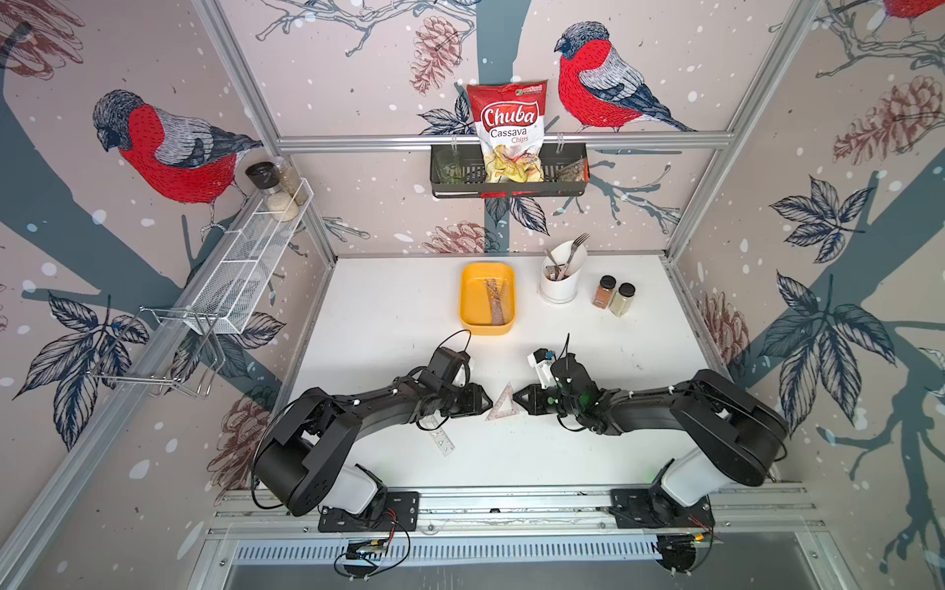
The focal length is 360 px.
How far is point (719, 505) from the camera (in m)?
0.760
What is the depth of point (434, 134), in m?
0.972
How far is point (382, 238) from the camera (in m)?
1.226
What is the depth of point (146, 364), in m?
0.571
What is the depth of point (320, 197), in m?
1.107
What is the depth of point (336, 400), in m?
0.499
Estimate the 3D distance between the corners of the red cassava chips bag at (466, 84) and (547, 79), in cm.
18.4
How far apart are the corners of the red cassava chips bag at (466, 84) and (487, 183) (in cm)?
22.2
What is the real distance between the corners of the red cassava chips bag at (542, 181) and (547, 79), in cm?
22.3
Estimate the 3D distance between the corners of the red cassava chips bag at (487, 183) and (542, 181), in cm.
13.8
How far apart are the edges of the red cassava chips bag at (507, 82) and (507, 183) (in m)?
0.220
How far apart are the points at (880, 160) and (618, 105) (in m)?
0.510
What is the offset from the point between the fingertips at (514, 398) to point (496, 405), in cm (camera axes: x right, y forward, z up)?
-4.4, 0.8, -2.1
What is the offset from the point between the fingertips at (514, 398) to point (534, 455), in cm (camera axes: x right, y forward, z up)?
4.1, -6.2, -11.2
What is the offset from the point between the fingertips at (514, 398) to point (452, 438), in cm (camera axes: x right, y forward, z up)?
-14.9, -4.4, -8.1
